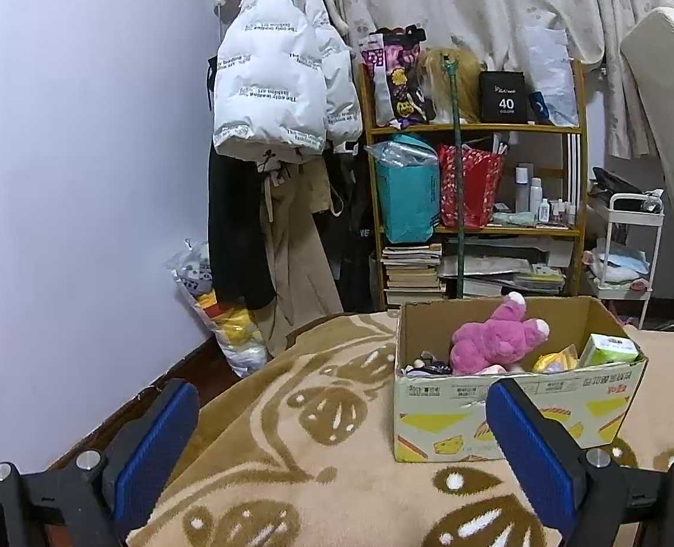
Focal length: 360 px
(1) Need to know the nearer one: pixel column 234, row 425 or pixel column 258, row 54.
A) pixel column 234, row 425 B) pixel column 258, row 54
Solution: A) pixel column 234, row 425
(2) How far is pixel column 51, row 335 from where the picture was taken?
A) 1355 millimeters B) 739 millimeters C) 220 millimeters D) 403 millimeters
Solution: B) 739 millimeters
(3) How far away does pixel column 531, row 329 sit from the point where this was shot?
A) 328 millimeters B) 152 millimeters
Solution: A) 328 millimeters
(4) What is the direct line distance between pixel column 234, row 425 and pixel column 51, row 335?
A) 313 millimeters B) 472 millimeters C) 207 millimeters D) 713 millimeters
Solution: D) 713 millimeters
